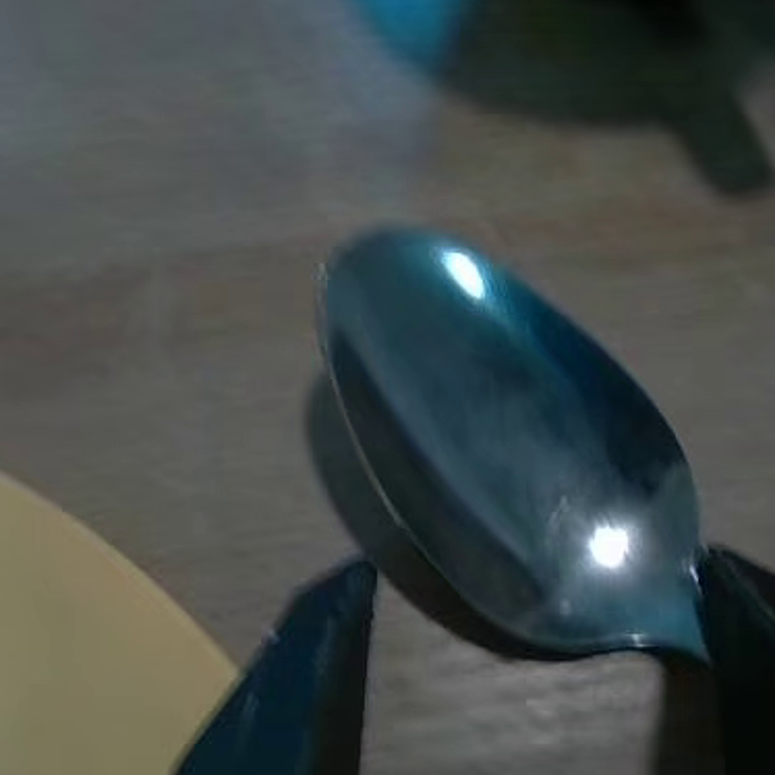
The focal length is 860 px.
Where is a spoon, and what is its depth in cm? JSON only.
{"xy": [531, 469], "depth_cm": 10.3}
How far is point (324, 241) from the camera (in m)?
0.132
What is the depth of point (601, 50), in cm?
15.2
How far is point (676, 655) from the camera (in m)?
0.104
